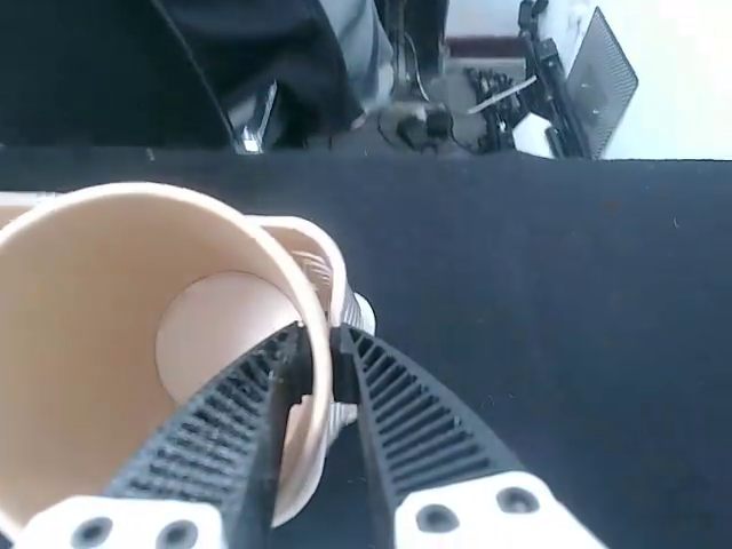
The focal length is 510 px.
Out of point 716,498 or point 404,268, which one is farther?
point 404,268

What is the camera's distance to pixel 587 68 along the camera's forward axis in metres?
1.149

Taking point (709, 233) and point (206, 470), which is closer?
point (206, 470)

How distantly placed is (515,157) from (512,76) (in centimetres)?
120.0

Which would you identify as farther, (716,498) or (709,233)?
(709,233)

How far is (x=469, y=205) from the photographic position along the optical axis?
1.181 ft

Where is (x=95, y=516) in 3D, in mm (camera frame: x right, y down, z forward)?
(-40, 34, 74)

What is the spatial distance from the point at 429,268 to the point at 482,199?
69mm

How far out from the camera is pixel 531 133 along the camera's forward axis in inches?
47.21

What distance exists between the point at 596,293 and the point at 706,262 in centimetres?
8.0

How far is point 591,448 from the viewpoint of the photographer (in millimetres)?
269

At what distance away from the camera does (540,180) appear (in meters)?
0.371

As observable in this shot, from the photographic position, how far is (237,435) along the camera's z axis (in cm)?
9.5

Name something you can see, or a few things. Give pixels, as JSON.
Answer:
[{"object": "cup", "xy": [137, 297]}]

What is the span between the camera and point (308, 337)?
0.426 feet

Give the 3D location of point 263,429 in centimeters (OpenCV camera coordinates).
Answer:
(-2.1, 2.9, 9.7)

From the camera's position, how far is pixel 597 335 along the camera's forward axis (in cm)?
30.6
